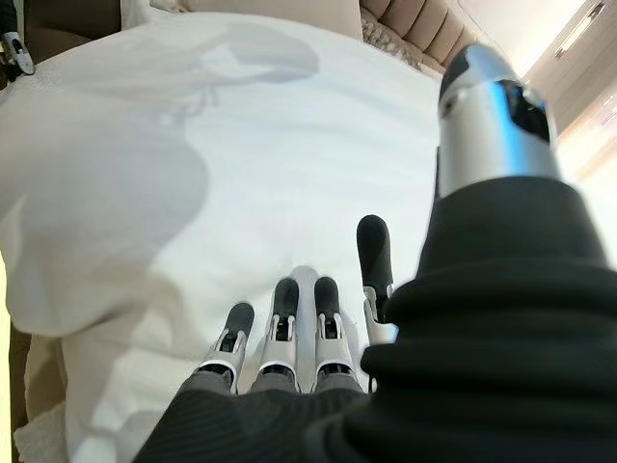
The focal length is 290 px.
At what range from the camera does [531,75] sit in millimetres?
2175

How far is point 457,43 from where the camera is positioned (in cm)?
151.6

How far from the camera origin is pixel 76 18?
0.695 metres

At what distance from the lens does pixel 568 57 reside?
1989mm

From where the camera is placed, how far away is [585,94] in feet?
6.672

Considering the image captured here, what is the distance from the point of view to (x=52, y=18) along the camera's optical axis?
2.231 feet

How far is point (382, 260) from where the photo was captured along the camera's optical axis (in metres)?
0.108

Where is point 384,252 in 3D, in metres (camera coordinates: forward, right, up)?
(0.108, 0.030, -0.006)

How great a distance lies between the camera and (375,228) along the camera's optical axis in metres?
0.109

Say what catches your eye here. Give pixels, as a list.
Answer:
- pillow (281,14)
- tufted headboard (424,28)
- cloth (222,164)
